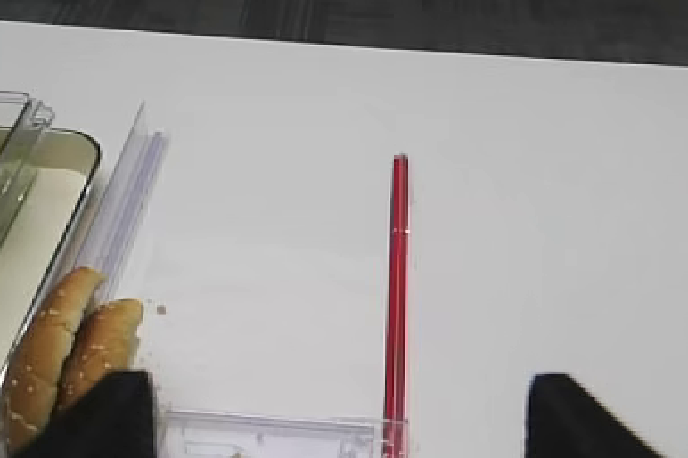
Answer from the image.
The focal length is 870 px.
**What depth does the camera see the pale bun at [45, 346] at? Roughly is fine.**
13 inches

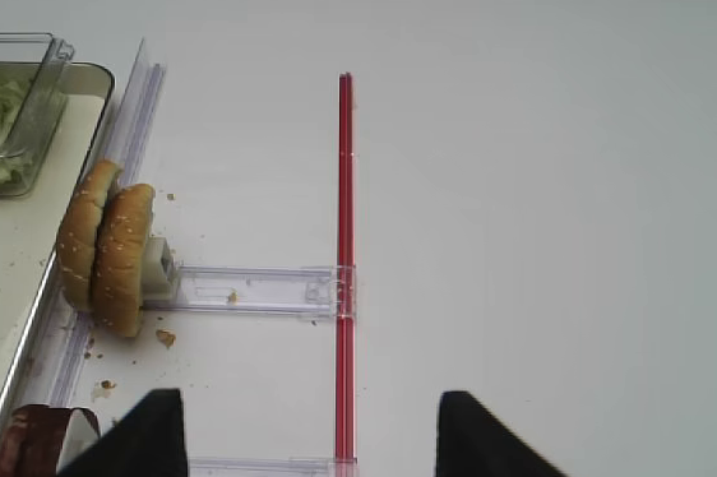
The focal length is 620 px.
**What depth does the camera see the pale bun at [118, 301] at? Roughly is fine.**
13 inches

